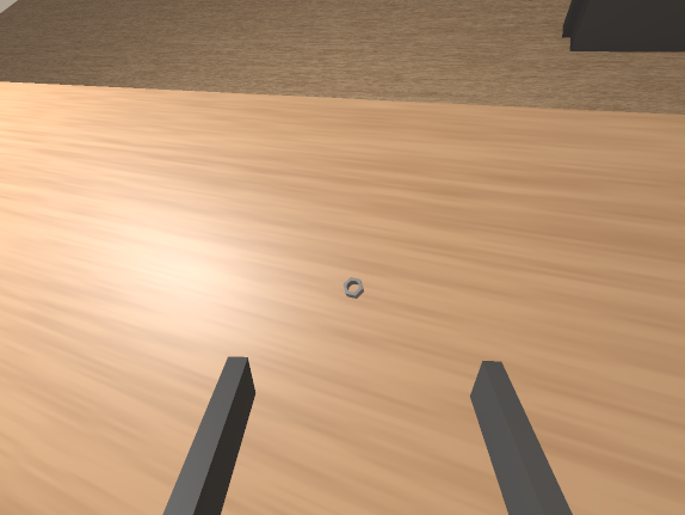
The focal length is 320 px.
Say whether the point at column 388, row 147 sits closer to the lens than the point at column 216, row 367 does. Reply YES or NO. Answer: NO.
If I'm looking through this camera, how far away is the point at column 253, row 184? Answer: Approx. 23.1 centimetres.
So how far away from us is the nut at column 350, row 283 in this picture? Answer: Approx. 17.6 centimetres.
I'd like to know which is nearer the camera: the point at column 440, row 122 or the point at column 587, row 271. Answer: The point at column 587, row 271.
